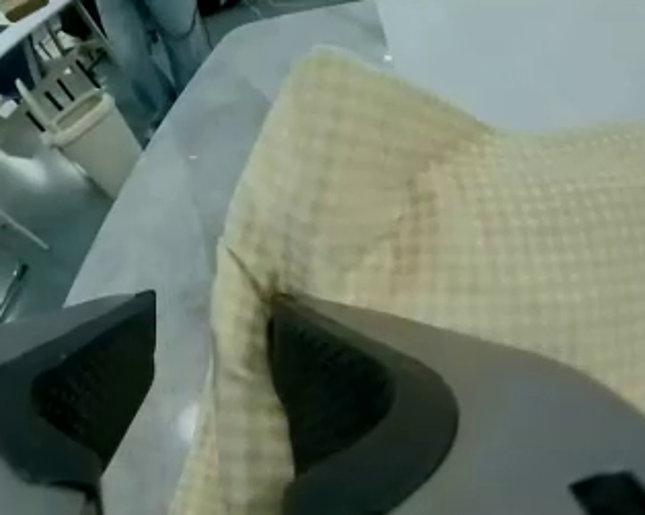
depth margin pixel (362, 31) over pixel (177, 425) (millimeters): 124
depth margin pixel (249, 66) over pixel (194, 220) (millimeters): 69
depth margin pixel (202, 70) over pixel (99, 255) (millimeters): 86
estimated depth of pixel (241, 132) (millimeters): 238
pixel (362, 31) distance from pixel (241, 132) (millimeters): 182
